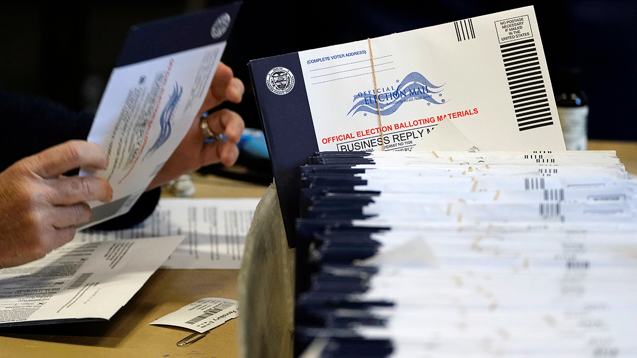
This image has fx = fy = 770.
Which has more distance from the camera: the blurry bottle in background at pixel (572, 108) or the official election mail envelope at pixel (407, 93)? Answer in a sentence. Between the official election mail envelope at pixel (407, 93) and the blurry bottle in background at pixel (572, 108), the greater distance from the camera belongs to the blurry bottle in background.
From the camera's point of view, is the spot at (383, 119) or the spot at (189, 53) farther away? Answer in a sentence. As for the spot at (189, 53) and the spot at (383, 119), the farther away is the spot at (189, 53).
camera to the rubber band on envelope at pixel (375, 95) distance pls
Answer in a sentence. The rubber band on envelope at pixel (375, 95) appears at a camera distance of 0.596 m.
